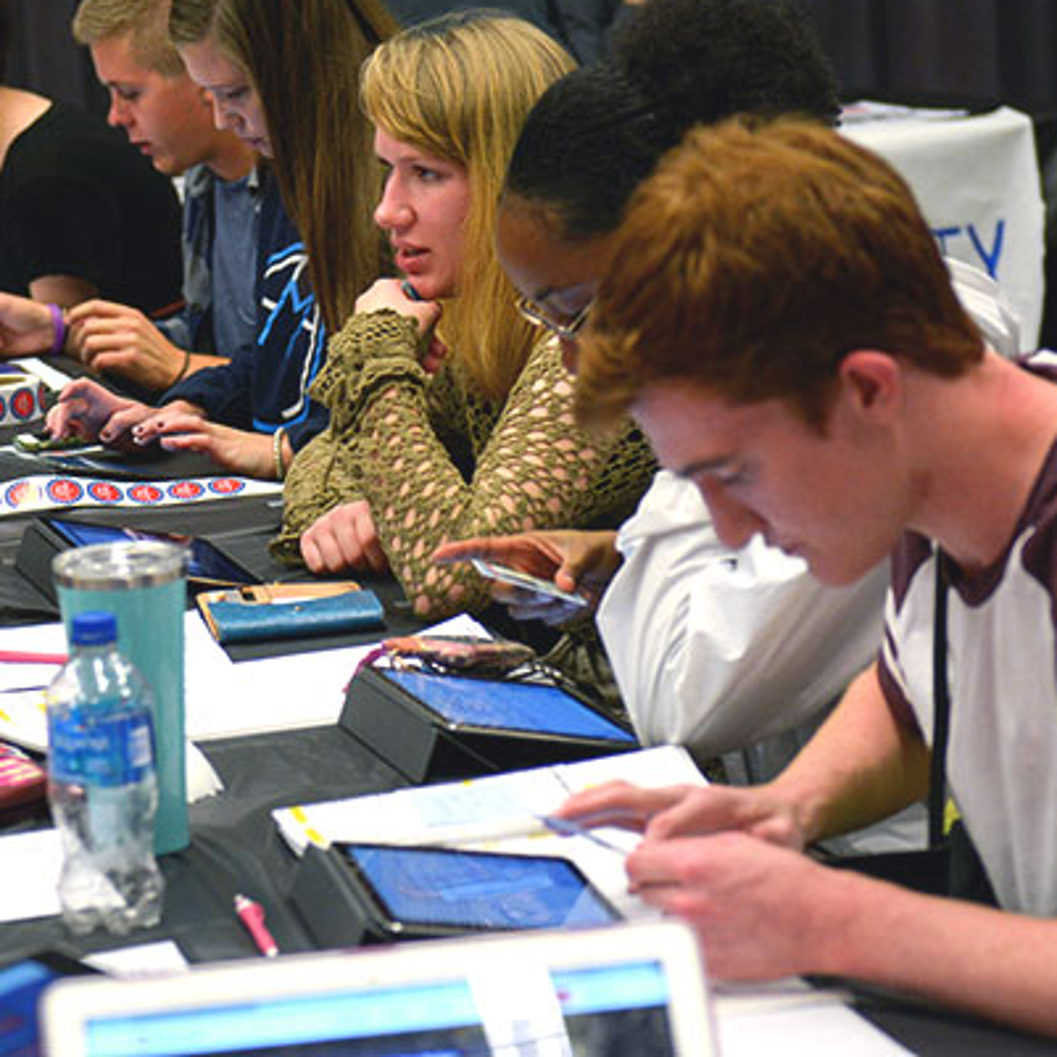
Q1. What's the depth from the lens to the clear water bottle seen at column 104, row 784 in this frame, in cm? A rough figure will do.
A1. ~192 centimeters.

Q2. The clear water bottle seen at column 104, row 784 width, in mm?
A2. ~67 millimeters.

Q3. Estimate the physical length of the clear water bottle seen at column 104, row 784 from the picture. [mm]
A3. ~198 millimeters.

